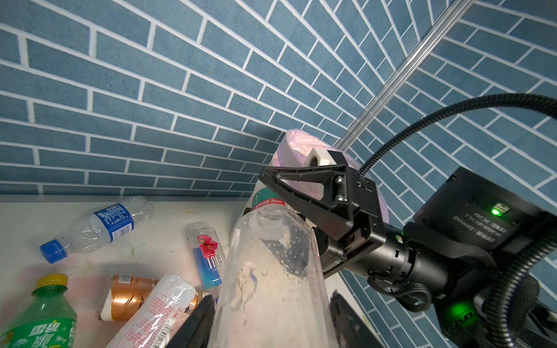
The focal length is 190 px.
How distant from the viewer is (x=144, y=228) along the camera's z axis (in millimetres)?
425

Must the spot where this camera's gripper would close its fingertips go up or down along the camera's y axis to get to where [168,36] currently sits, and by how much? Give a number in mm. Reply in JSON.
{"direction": "up", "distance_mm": 268}

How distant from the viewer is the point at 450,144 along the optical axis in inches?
21.23

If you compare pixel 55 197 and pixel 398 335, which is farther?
pixel 398 335

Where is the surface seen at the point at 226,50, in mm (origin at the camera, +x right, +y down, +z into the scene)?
(-80, -232, 347)

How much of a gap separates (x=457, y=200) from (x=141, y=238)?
0.49m

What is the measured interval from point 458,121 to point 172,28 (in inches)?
27.50

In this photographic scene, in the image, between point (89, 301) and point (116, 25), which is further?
point (89, 301)

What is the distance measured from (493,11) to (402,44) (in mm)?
191

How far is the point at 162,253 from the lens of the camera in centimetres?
41.1

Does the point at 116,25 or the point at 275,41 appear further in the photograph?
the point at 275,41

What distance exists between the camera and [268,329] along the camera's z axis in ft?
0.23

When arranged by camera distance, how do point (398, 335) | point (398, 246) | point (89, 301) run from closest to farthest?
point (398, 246), point (89, 301), point (398, 335)

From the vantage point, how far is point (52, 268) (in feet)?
1.00

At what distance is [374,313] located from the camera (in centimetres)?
67.0

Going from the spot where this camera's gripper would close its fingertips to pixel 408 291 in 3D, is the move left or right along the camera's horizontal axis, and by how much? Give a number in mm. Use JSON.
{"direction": "right", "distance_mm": 114}

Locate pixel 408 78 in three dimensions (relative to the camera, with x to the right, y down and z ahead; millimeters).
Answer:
(431, -325, 609)

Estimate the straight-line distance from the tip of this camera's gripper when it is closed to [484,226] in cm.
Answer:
15.7

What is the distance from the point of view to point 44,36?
0.796ft

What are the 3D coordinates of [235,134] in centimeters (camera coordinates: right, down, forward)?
(-9.1, -12.9, 49.2)

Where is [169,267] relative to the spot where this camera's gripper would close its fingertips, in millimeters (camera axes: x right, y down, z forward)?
(-207, 97, 306)

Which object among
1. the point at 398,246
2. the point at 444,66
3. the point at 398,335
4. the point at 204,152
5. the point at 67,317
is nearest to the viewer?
the point at 398,246

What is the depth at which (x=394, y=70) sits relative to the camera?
60.9 cm

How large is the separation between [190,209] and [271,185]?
43.1 cm

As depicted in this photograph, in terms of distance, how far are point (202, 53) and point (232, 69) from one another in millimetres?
62

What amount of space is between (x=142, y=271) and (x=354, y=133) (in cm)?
72.1

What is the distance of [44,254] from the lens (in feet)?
0.95
